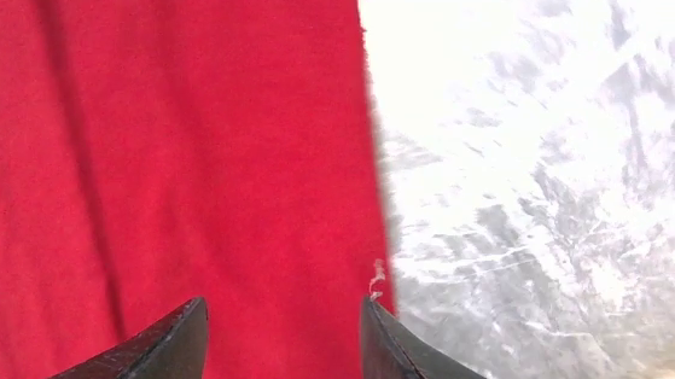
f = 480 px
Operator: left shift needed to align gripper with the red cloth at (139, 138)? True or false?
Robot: True
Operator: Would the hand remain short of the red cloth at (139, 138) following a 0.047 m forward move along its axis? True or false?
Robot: True
